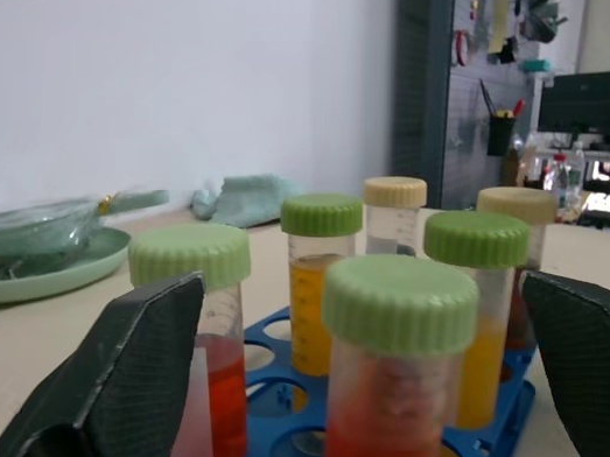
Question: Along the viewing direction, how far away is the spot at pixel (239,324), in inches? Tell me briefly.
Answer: The spot at pixel (239,324) appears at a camera distance of 5in.

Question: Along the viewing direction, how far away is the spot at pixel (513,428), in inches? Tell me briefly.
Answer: The spot at pixel (513,428) appears at a camera distance of 9in.

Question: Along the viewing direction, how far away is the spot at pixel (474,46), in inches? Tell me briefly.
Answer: The spot at pixel (474,46) appears at a camera distance of 49in.

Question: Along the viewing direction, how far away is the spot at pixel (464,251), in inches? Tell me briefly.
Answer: The spot at pixel (464,251) appears at a camera distance of 6in.

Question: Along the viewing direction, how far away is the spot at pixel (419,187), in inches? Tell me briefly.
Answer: The spot at pixel (419,187) appears at a camera distance of 10in.

